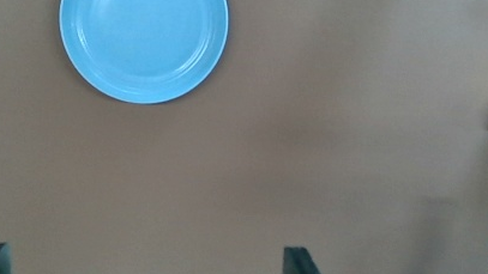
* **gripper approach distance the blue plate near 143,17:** 41.7 centimetres
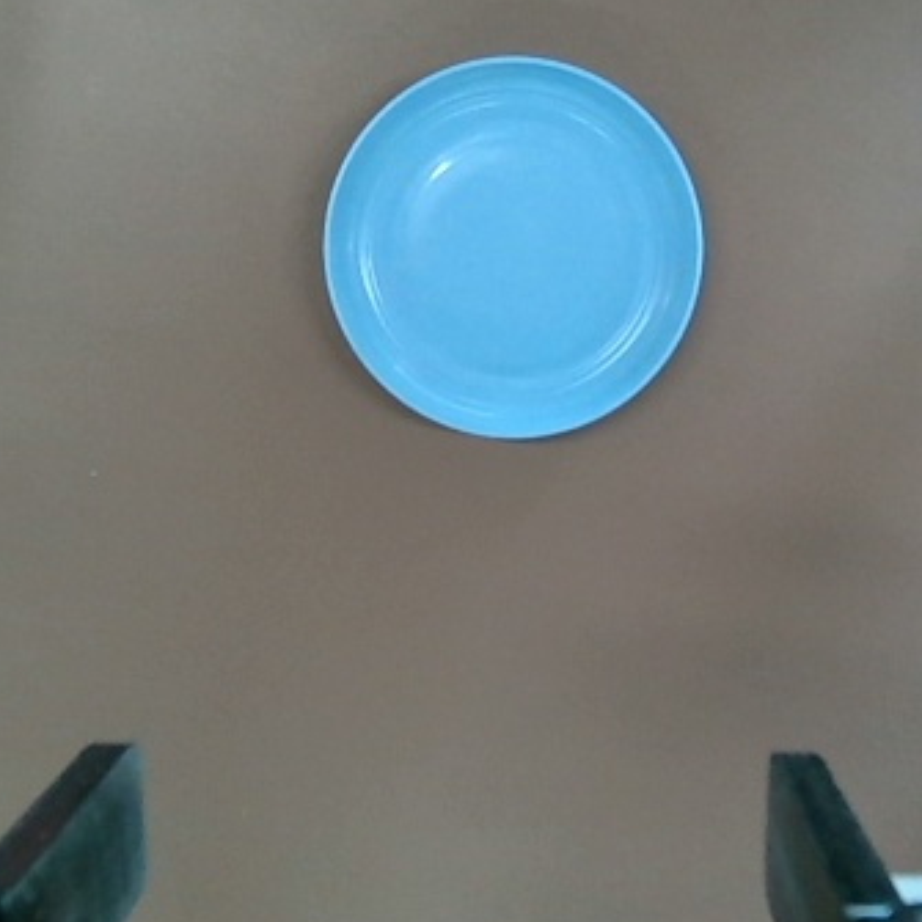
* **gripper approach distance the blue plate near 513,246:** 42.6 centimetres
